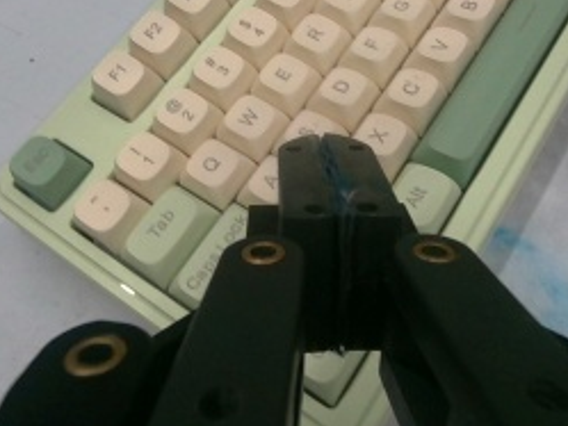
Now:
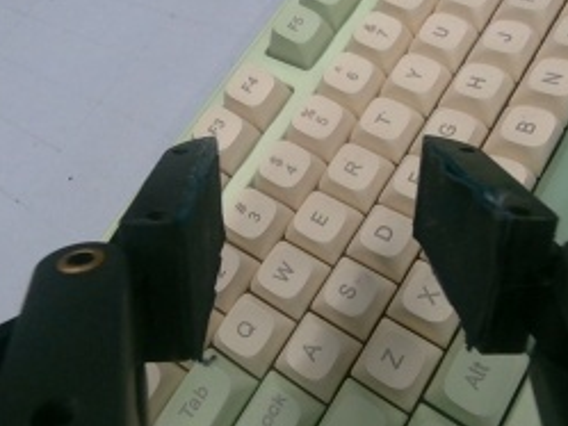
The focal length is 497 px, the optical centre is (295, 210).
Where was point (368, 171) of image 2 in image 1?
[329, 37]
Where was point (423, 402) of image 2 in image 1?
hidden
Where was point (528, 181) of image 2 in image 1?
[468, 48]
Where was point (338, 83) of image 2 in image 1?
out of view
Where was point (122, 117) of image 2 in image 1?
[87, 5]
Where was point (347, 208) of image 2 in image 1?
[309, 67]
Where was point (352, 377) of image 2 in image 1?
hidden
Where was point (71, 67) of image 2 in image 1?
out of view
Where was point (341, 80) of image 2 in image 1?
out of view
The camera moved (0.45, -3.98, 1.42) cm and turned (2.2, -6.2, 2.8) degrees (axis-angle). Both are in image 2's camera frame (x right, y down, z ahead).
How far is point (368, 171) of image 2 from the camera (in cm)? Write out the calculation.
Match in image 1: (329, 37)
Lens distortion: small
Without the rotation = (329, 37) rotated by (-2.2, 6.2, -2.8) degrees = (375, 53)
Shift in y = 53 - 171 = -118 px
Pixels from centre = 53 - 210 = -157 px
Depth = (focal length * move down - pixels from centre * move ahead) / shift = (497 * (-3.98) - (-157) * 1.42) / (-118) = (-1978.06 - (-222.94)) / (-118) = -1755.12 / (-118) = 14.9 cm
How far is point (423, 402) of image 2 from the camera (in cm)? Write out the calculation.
Match in image 1: hidden, so can't triangulate
Estimated depth ~ 12.3 cm
